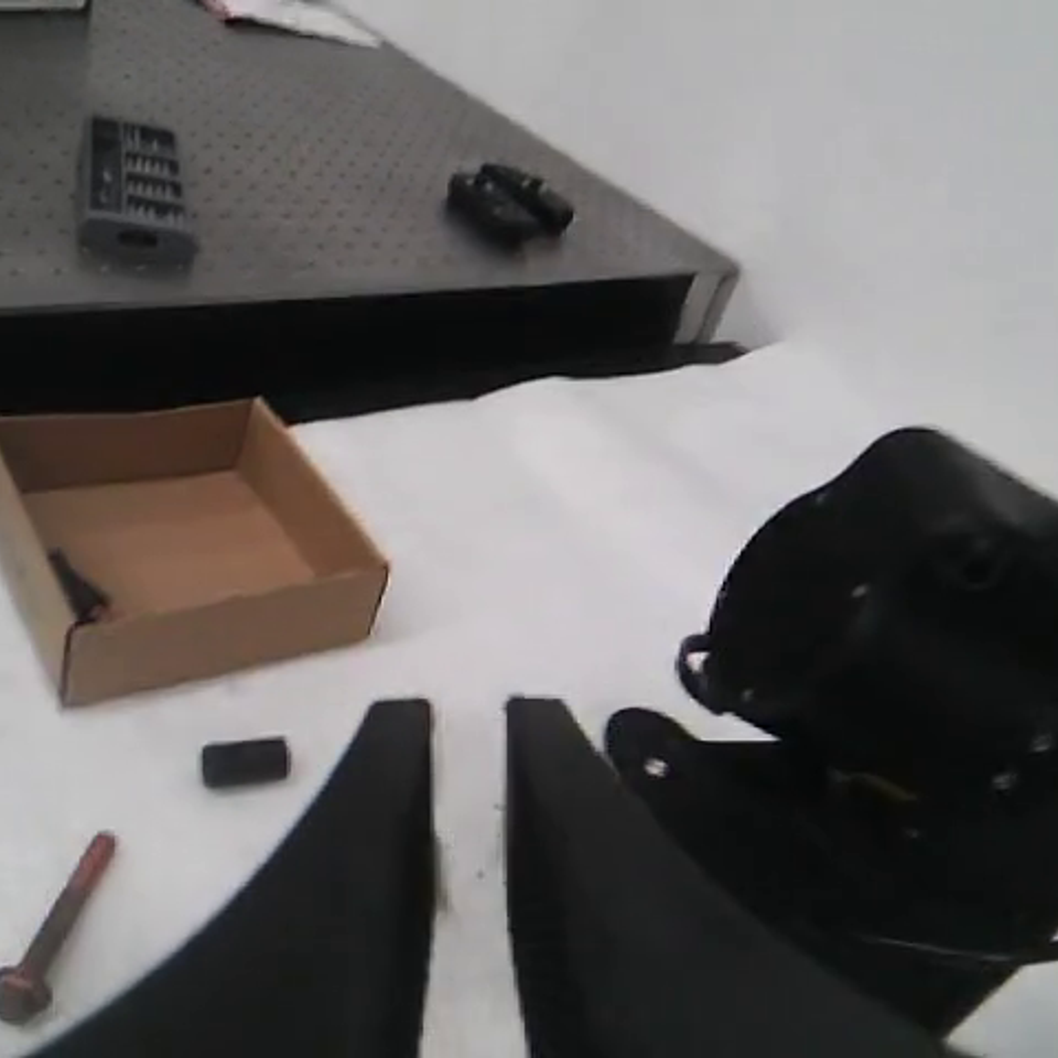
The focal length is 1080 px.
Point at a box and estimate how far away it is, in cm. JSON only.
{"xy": [223, 616], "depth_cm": 46.9}
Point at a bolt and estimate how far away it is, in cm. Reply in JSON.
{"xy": [49, 959], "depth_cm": 36.0}
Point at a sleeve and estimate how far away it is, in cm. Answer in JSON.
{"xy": [245, 763], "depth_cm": 44.0}
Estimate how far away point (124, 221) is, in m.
0.681
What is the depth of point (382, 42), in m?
1.362
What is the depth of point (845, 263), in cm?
94.2
